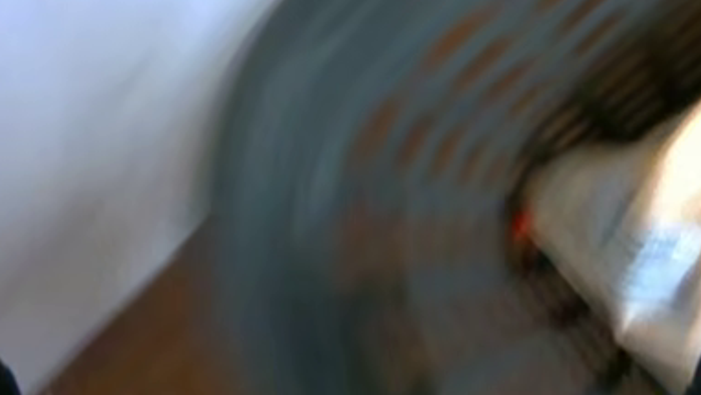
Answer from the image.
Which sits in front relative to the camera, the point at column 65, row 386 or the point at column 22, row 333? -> The point at column 22, row 333 sits closer.
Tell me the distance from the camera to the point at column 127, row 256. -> Roughly 53.1 cm from the viewpoint.
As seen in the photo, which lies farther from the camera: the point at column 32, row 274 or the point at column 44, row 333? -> I'd go with the point at column 44, row 333.
